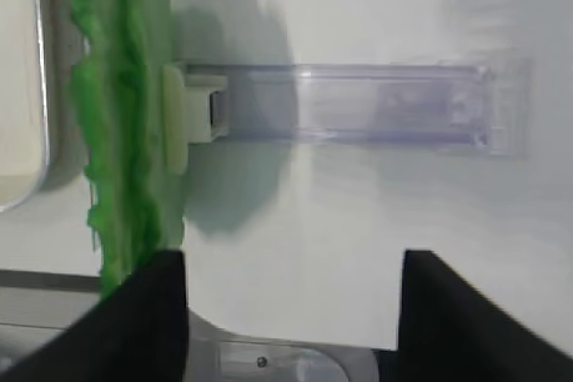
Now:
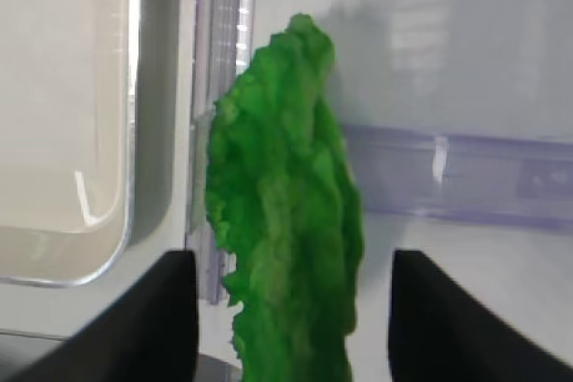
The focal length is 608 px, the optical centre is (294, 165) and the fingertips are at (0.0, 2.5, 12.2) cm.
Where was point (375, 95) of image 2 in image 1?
[249, 37]
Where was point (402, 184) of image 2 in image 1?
[280, 114]
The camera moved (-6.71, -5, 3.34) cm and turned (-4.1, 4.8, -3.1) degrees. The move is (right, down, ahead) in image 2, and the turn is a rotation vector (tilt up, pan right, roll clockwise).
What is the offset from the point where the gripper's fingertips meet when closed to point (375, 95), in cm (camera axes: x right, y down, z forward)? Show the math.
In image 1: (249, 37)
Lens distortion: small
Corrected for the turn = (249, 37) rotated by (4.1, -4.8, 3.1) degrees = (204, -14)
Shift in x = 204 − 375 = -171 px
Pixels from centre = 204 − 294 = -90 px
Depth = (focal length × move right − pixels from centre × move ahead) ÷ shift = (608 × (-6.71) − (-90) × 3.34) ÷ (-171) = (-4079.68 − (-300.6)) ÷ (-171) = -3779.08 ÷ (-171) = 22.1 cm
Right of the camera = (x − centre x) × depth ÷ focal length = (375 − 294) × 22.1 ÷ 608 = 2.9 cm
Down from the camera = (y − centre y) × depth ÷ focal length = (95 − 165) × 22.1 ÷ 608 = -2.5 cm
From the fingertips = (right, down, depth) − fingertips = (2.9, -2.5, 22.1) − (0.0, 2.5, 12.2) = (2.9, -5.0, 9.9) cm
Between the fingers? no
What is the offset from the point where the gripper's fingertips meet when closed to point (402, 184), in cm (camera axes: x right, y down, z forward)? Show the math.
In image 1: (280, 114)
Lens distortion: small
Corrected for the turn = (280, 114) rotated by (4.1, -4.8, 3.1) degrees = (232, 67)
Shift in x = 232 − 402 = -170 px
Pixels from centre = 232 − 294 = -62 px
Depth = (focal length × move right − pixels from centre × move ahead) ÷ shift = (608 × (-6.71) − (-62) × 3.34) ÷ (-170) = (-4079.68 − (-207.08)) ÷ (-170) = -3872.6 ÷ (-170) = 22.8 cm
Right of the camera = (x − centre x) × depth ÷ focal length = (402 − 294) × 22.8 ÷ 608 = 4.0 cm
Down from the camera = (y − centre y) × depth ÷ focal length = (184 − 165) × 22.8 ÷ 608 = 0.7 cm
From the fingertips = (right, down, depth) − fingertips = (4.0, 0.7, 22.8) − (0.0, 2.5, 12.2) = (4.0, -1.8, 10.6) cm
Between the fingers? no
